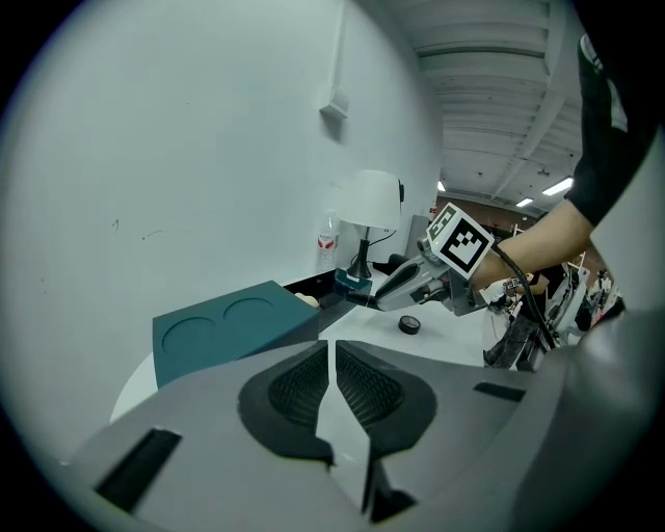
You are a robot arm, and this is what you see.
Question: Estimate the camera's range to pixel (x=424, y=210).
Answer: 136.2cm

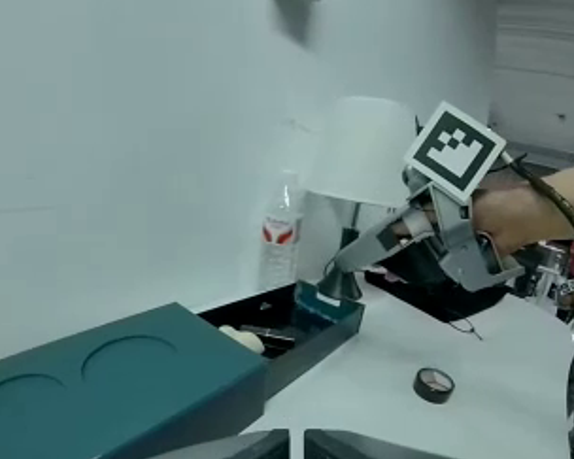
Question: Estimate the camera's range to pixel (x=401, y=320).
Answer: 47.7cm

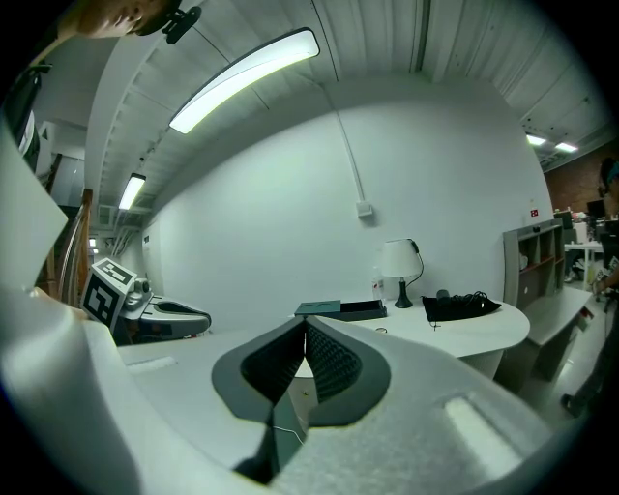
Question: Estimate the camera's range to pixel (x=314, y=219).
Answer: 96.8cm

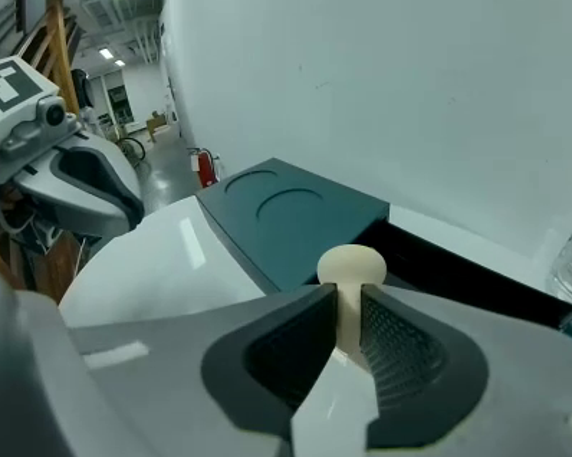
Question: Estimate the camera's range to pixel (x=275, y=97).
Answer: 51.1cm

